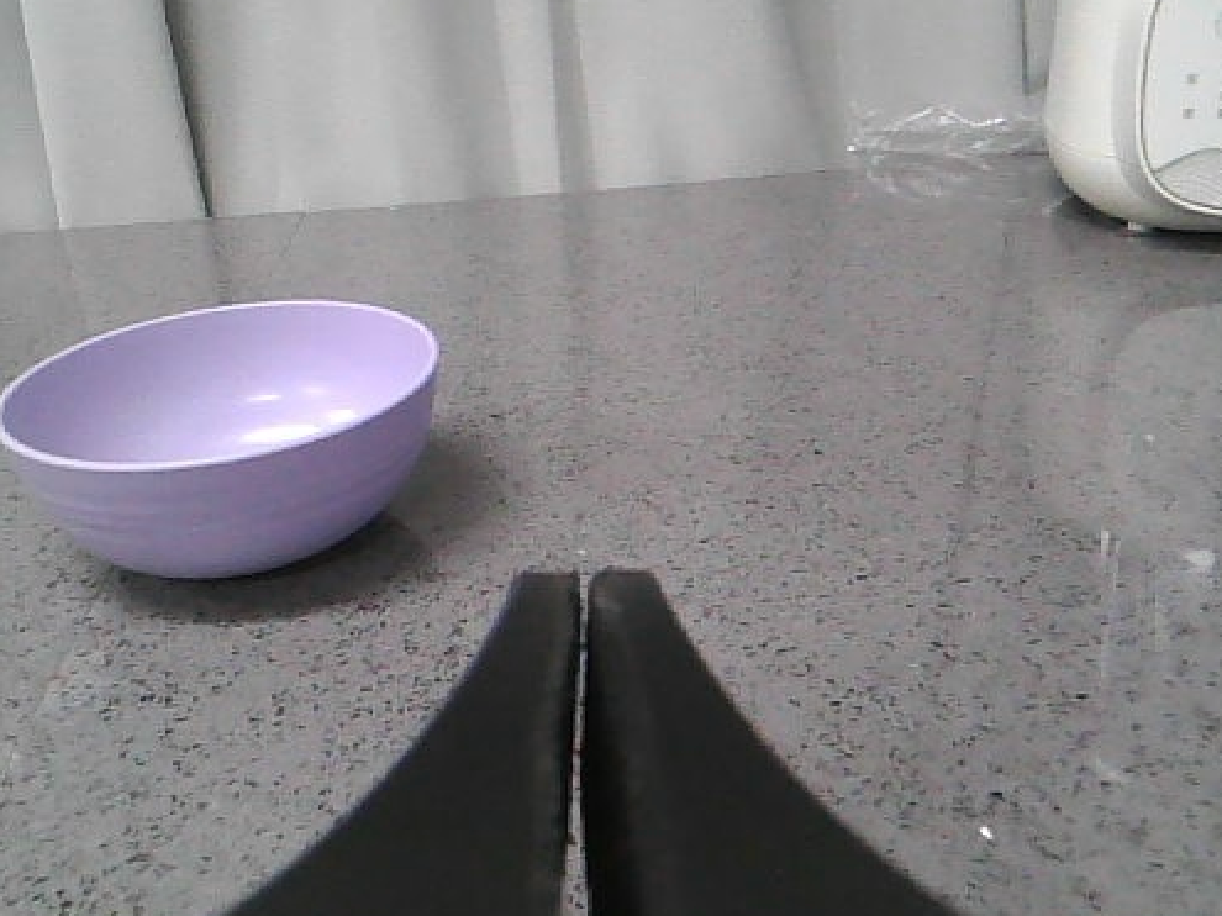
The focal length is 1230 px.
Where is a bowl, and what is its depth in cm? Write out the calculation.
Position in the image: (188, 482)
Edges: (25, 485), (433, 395)
Span in pixels = √((433 - 25)² + (485 - 395)²) = 418 px
True span ≈ 11.5 cm
Distance from the camera = focal length × true span / span in pixels = 1230 × 11.5 / 418 = 33.8 cm
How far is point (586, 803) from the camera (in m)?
0.107
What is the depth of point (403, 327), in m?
0.417
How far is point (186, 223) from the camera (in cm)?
80.1
